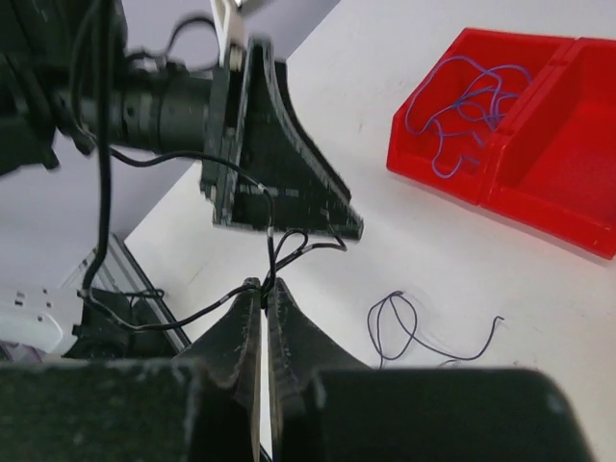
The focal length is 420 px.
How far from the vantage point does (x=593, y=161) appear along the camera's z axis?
0.443m

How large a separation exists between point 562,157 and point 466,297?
7.13 inches

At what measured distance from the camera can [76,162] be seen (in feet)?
2.201

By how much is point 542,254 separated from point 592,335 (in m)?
0.083

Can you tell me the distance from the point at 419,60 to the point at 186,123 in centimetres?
48.3

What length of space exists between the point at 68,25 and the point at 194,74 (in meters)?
0.077

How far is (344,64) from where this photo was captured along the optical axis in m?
0.697

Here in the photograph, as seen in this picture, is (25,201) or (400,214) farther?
(25,201)

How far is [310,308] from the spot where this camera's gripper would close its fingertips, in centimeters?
36.0

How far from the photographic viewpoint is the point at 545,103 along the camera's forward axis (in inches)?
16.44

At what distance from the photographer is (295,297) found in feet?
1.698

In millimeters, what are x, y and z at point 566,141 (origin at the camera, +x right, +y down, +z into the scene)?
(272, -95, 465)

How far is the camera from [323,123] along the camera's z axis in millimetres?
650

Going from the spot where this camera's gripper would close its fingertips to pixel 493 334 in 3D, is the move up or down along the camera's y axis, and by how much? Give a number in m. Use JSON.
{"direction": "down", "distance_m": 0.078}

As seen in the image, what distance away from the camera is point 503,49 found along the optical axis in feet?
1.580

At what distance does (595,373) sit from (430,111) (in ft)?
1.032

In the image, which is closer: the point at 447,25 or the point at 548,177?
the point at 548,177

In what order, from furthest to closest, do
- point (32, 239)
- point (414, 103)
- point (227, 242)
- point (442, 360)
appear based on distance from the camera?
1. point (32, 239)
2. point (227, 242)
3. point (414, 103)
4. point (442, 360)

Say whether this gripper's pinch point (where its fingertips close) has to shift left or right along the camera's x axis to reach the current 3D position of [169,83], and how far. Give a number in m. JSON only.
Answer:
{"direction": "left", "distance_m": 0.069}

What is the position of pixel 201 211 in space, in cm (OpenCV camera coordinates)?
(-17.8, -3.3, 68.0)

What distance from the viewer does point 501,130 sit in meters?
0.415

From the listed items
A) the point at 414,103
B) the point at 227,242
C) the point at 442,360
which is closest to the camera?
the point at 442,360

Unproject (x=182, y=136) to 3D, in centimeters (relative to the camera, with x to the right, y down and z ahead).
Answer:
(-7.8, -5.9, 25.1)

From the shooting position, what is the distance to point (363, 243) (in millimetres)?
514

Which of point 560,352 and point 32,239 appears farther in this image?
point 32,239

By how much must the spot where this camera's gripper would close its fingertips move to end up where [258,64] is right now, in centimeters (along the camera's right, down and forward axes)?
(-1.1, -10.6, 6.7)

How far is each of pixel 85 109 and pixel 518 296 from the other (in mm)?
400
